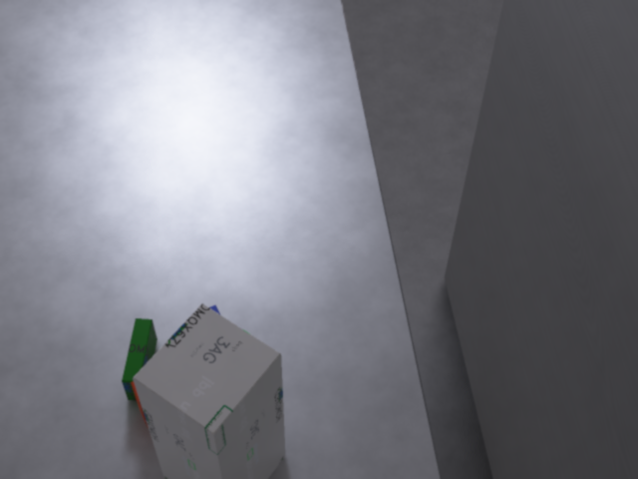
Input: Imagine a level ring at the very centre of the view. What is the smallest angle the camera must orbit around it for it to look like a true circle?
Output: about 36°
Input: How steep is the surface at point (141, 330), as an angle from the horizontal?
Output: about 0°
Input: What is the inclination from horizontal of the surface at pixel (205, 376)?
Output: about 0°
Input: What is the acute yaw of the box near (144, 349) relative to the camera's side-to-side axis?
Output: about 86°
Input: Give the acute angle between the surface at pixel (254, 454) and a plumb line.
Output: about 0°
